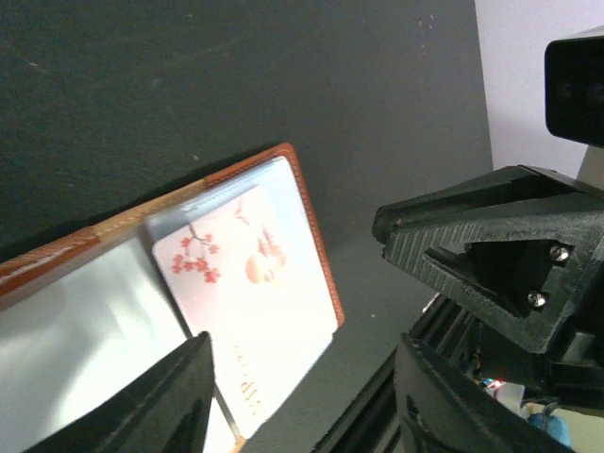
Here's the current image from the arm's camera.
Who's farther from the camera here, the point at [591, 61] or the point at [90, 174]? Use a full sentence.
Looking at the point at [591, 61] and the point at [90, 174], the one further back is the point at [591, 61].
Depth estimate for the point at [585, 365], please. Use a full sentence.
Relative to the camera, the point at [585, 365] sits at a depth of 0.148 m.
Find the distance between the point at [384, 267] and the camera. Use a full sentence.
The z-distance from the camera to the point at [384, 267] is 0.263 m.
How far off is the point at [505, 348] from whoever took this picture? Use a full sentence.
The z-distance from the camera to the point at [505, 348] is 0.362 m.
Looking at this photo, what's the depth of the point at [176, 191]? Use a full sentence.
Along the camera's viewing axis, the point at [176, 191] is 0.133 m out.
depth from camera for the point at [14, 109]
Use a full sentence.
From the lens, the point at [14, 109] is about 0.098 m away.
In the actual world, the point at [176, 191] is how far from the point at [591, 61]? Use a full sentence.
The point at [176, 191] and the point at [591, 61] are 0.170 m apart.
